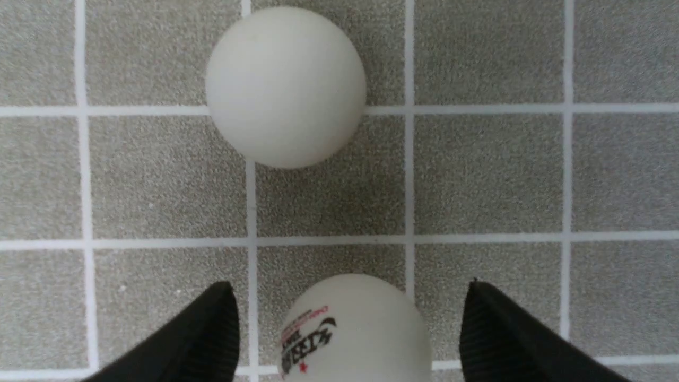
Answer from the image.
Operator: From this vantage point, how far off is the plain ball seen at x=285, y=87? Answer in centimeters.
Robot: 10.8 cm
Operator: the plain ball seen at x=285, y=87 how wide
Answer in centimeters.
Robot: 3.9 cm
